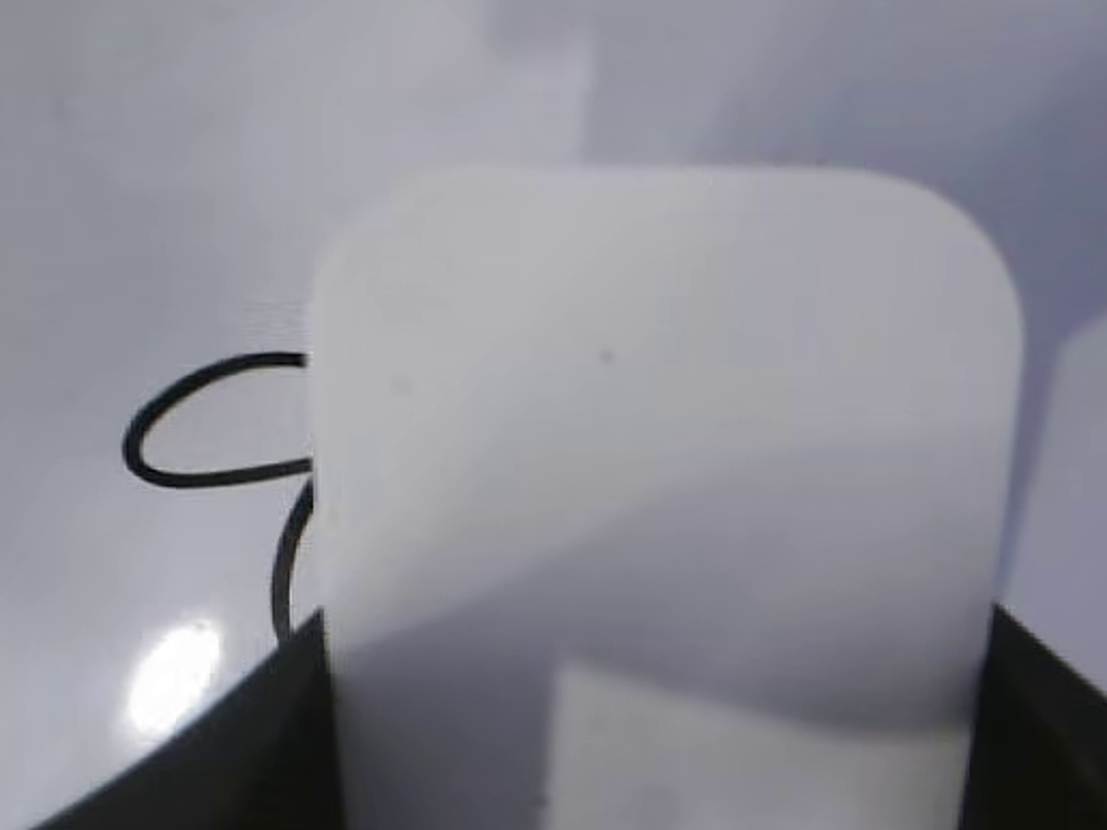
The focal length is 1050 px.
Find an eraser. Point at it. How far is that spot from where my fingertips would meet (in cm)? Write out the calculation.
Where the fingertips would meet: at (651, 649), depth ≈ 12.1 cm
Eraser: at (657, 447), depth ≈ 9.4 cm
Forward = object depth - fingertip depth = 9.4 - 12.1 = -2.7 cm
Right of the fingertips ≈ 0.1 cm
Down from the fingertips ≈ -2.4 cm
Straight-line distance = sqrt(forward^2 + right^2 + down^2) = sqrt((-2.7)^2 + 0.1^2 + (-2.4)^2) = 3.6 cm
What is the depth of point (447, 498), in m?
0.095
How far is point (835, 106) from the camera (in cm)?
14.8
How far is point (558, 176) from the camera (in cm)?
8.8
